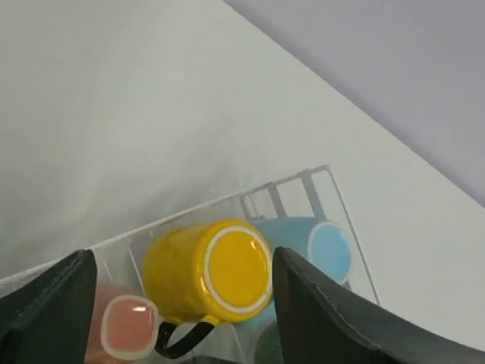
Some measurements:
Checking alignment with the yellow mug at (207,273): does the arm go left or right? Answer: right
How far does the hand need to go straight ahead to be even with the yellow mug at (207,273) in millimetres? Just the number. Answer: 112
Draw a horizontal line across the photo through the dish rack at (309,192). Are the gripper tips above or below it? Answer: below
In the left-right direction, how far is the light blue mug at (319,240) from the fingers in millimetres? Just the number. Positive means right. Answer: +116
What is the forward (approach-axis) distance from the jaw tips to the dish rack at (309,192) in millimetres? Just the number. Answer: 235
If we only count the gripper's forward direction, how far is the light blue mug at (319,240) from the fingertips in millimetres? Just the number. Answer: 156
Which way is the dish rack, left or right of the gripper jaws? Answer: right
